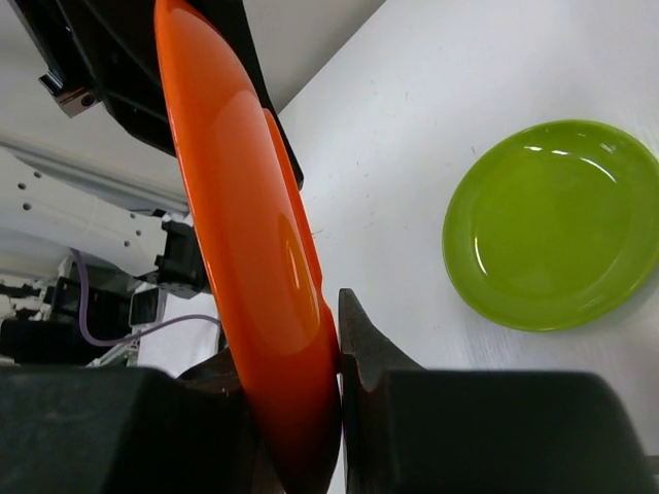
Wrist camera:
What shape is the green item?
round
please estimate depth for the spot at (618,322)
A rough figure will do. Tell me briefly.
It's 0.24 m away.
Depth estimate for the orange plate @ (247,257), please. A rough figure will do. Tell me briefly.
I'd say 0.07 m.
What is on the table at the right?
a green plate
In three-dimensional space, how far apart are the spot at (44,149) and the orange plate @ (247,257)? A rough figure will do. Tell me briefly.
They're about 0.87 m apart.
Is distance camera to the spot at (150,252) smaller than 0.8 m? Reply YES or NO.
YES
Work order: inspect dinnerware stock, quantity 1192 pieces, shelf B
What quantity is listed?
1192 pieces
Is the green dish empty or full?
empty
